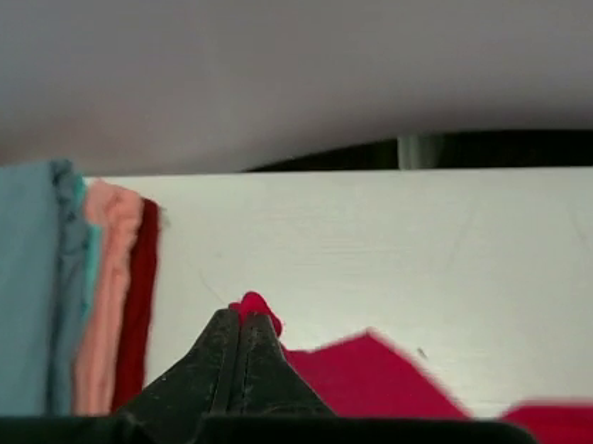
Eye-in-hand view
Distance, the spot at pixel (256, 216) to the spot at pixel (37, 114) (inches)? about 8.3 inches
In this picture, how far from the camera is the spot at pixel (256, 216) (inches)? about 20.5 inches
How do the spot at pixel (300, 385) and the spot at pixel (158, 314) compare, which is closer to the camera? the spot at pixel (300, 385)
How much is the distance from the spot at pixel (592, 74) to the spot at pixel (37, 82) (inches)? about 17.2 inches
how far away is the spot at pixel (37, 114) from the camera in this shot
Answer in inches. about 18.8 inches
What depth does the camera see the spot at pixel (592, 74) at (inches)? about 17.8 inches
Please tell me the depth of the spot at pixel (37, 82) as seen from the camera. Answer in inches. about 17.4 inches
